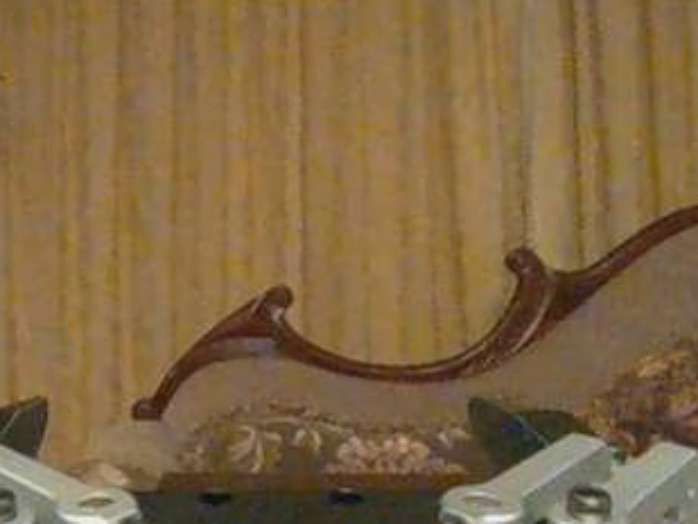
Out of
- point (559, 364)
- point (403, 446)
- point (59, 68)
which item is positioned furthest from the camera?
point (59, 68)

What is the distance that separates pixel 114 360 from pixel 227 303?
37.9 cm

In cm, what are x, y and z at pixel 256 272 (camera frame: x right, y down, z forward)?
(-27.4, 2.8, 258.3)

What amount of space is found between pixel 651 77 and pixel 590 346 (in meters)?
0.96

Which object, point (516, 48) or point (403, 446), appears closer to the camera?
point (403, 446)

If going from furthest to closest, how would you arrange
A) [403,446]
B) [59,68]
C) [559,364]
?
[59,68], [559,364], [403,446]

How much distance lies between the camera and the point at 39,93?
2.50 metres

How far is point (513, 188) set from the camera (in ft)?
8.60

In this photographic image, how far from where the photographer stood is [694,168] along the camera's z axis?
8.737 feet

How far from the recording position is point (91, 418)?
257.3cm

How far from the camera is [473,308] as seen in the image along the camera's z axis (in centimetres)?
262.1

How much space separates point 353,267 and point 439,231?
0.874 ft

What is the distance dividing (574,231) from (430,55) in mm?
643

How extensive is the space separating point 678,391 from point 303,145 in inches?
47.25

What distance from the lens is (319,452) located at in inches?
70.53

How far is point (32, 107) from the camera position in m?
2.50

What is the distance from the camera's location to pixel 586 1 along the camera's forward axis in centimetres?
261.0

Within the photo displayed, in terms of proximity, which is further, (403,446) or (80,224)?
(80,224)

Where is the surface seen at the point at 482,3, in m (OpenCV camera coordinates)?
(0.373, -0.741, 2.575)

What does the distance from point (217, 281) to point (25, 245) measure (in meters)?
0.58

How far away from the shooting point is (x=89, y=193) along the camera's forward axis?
253.2 cm

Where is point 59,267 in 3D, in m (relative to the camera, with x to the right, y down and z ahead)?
(-0.854, 0.018, 2.541)

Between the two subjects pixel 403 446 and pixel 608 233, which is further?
pixel 608 233
